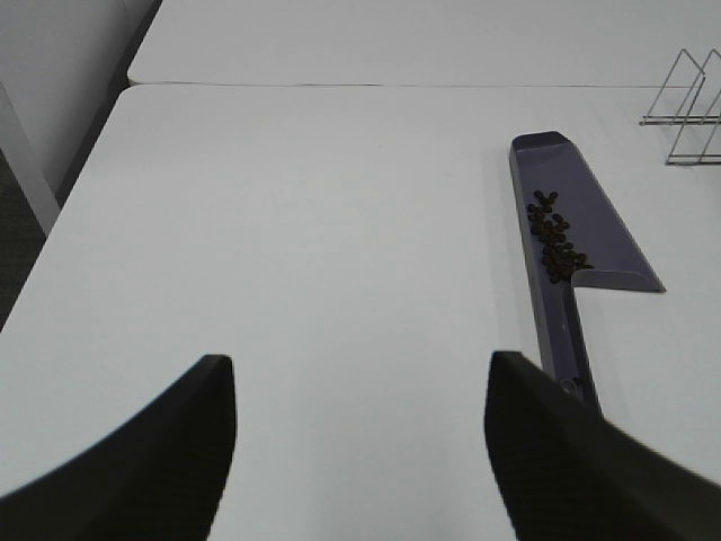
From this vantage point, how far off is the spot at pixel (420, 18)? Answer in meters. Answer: Around 0.760 m.
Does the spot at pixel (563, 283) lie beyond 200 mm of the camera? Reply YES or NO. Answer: YES.
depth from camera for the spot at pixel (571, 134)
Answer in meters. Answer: Around 0.602 m.
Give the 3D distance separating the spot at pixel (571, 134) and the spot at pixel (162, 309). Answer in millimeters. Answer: Around 450 mm.
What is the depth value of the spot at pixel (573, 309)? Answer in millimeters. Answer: Around 440 mm.
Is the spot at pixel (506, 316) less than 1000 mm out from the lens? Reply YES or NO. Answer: YES.
